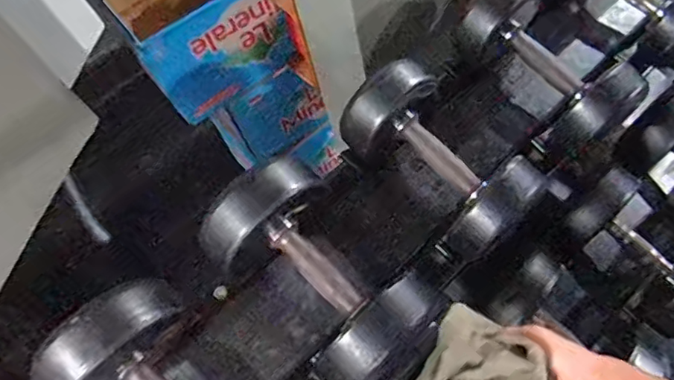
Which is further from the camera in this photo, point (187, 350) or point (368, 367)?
point (187, 350)

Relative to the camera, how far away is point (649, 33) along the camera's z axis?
0.82 m

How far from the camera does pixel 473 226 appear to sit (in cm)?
68.5

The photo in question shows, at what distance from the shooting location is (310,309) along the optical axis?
70.1cm

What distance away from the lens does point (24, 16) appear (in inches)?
31.65

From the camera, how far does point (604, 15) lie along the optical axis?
84.9cm

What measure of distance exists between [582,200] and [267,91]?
0.78 m

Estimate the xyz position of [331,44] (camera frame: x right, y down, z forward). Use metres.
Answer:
(-0.008, -0.263, 1.007)

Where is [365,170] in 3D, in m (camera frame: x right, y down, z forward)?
(0.039, -0.026, 0.729)

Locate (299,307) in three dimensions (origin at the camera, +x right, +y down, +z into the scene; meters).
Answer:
(-0.044, 0.145, 0.709)

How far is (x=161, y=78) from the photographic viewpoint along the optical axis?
118.7cm

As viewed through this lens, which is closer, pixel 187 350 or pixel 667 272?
pixel 187 350

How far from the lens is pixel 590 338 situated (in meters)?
0.95

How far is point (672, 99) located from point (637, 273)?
0.30 metres

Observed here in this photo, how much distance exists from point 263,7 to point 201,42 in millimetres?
144

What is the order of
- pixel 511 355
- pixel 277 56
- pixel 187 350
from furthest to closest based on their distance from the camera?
pixel 277 56
pixel 187 350
pixel 511 355

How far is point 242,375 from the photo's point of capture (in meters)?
0.70

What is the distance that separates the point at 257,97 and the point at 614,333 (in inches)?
36.81

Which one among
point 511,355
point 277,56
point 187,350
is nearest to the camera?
point 511,355

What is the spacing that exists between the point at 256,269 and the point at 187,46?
1.994 ft

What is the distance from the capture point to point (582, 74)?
819 mm

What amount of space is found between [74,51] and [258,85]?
0.50 m

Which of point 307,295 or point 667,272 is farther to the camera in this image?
point 667,272
